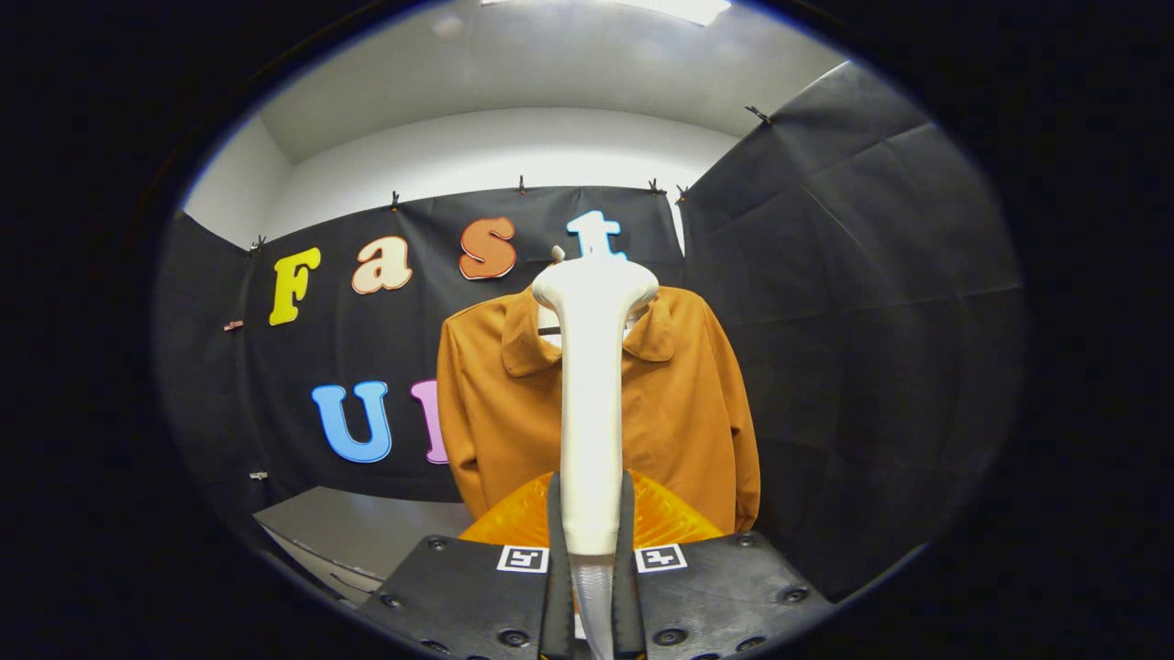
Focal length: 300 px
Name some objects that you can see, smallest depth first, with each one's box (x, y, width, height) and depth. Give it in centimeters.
1. brown shirt: [437, 286, 323, 248]; 39.3 cm
2. pink letter: [410, 380, 39, 84]; 82.7 cm
3. yellow letter: [352, 236, 60, 58]; 84.0 cm
4. orange letter: [459, 216, 57, 64]; 96.4 cm
5. blue letter: [567, 211, 59, 49]; 109.6 cm

